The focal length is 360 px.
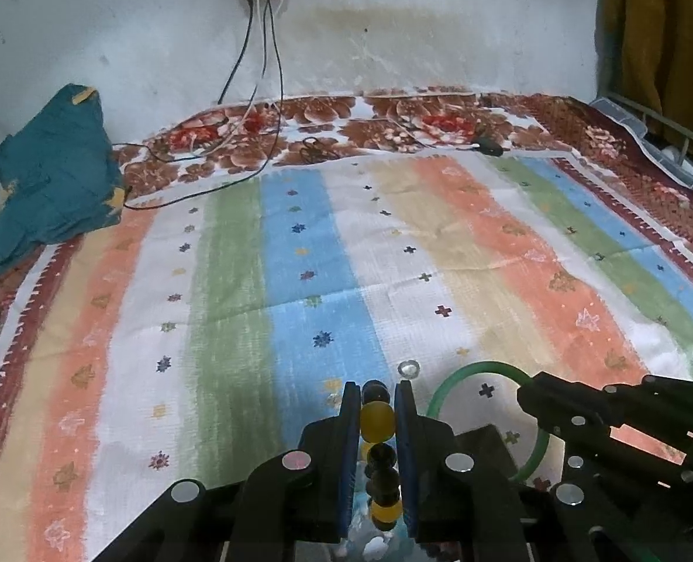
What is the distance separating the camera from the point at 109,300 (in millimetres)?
456

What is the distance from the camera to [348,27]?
830 mm

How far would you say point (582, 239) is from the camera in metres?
0.532

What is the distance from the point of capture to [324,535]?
0.202 ft

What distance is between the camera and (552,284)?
0.438 meters

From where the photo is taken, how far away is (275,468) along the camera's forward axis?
7.4 centimetres

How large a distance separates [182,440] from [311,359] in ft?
0.528

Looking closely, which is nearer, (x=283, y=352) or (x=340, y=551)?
(x=340, y=551)

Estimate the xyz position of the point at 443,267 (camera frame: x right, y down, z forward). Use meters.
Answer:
(0.129, -0.019, 0.467)

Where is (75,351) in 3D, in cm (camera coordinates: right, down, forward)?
(-37.4, 8.7, 38.3)

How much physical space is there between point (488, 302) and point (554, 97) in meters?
1.012

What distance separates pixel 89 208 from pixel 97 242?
13.2 centimetres

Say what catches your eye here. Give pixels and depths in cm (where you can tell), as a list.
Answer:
- bangle [464, 374]
- bracelet [378, 418]
- box [482, 436]: 23.0 cm

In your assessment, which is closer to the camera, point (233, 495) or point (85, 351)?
point (233, 495)

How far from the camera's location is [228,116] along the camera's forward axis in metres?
0.910

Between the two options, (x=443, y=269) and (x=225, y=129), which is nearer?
(x=443, y=269)

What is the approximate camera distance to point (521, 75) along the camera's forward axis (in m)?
0.968

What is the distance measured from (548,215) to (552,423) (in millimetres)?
556
